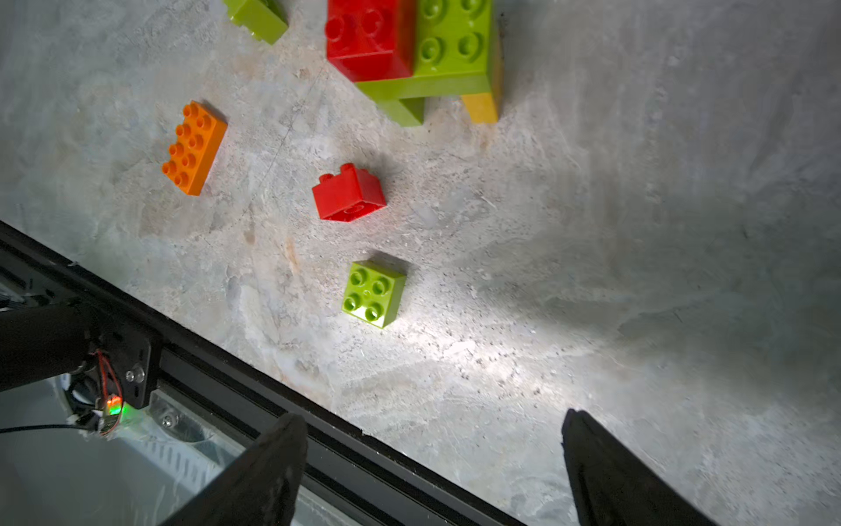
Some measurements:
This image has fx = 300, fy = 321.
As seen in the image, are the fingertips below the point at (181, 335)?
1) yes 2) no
1) yes
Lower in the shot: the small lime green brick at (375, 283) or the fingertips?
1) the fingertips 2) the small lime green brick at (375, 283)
1) the fingertips
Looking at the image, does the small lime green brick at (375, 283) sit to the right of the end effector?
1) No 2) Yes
1) No
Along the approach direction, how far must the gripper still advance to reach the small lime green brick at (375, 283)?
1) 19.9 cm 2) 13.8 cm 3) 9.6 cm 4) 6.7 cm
3) 9.6 cm
